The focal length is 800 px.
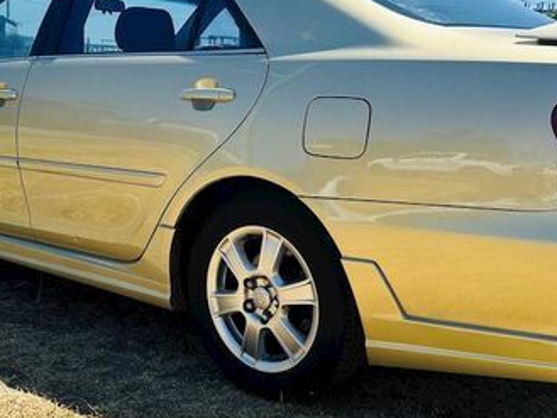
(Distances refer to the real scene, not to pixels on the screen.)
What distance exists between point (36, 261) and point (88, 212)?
45cm

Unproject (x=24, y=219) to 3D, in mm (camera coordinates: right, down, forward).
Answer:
(-1087, 42, 3459)

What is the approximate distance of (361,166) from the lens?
7.69 ft

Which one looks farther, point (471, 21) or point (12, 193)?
point (12, 193)

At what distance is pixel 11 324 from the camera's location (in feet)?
11.4

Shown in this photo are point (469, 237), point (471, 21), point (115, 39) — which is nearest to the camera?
point (469, 237)

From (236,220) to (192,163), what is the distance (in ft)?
0.84

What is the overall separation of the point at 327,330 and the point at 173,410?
0.60 m

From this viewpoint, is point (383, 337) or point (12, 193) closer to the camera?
point (383, 337)

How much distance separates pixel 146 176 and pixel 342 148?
2.77ft

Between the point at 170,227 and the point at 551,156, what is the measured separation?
137cm

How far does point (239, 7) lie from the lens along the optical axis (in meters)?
2.77

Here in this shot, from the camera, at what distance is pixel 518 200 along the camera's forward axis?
2.10m

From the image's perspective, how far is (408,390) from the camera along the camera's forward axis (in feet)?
9.41

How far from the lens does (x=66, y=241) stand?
3.30 metres

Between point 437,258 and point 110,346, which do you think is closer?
point 437,258

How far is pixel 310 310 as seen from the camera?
2.64m

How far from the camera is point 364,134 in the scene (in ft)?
7.70

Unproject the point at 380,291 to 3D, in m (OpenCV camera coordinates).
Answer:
(0.30, 0.24, 2.38)

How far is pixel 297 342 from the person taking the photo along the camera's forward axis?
2.63 meters

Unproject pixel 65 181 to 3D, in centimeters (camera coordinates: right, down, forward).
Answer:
(-85, -11, 321)

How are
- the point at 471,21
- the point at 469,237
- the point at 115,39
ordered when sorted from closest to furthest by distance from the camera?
the point at 469,237 < the point at 471,21 < the point at 115,39

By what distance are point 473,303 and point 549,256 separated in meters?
0.26
